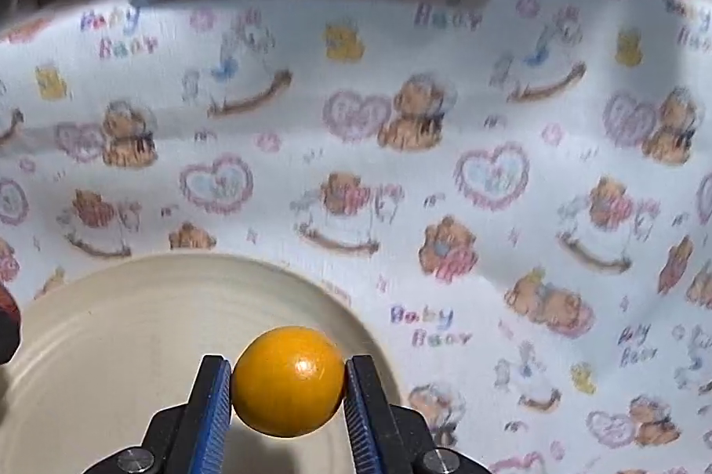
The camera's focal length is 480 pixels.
In reality, the small smooth yellow-orange round fruit at pixel (288, 379) is 27 mm wide.
Looking at the small smooth yellow-orange round fruit at pixel (288, 379) and the plate at pixel (114, 344), what sits nearer the lens is the small smooth yellow-orange round fruit.
